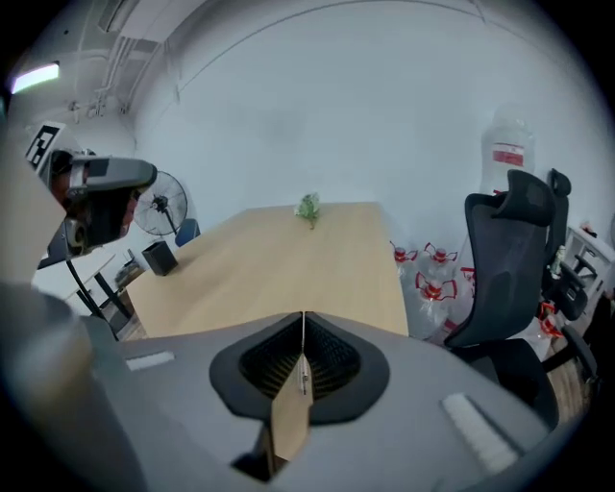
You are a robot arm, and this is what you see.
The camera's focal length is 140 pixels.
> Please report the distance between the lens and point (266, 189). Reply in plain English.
The camera is 105.8 cm from point (266, 189).
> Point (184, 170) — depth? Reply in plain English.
Roughly 128.7 cm from the viewpoint.
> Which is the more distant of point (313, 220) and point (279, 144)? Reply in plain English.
point (279, 144)
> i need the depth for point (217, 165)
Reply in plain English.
I'd say 110.7 cm.
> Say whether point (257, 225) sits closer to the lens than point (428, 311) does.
no
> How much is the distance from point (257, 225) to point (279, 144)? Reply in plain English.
Around 56.8 cm, point to point.
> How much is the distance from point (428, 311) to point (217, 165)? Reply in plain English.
Estimated: 175.3 cm.
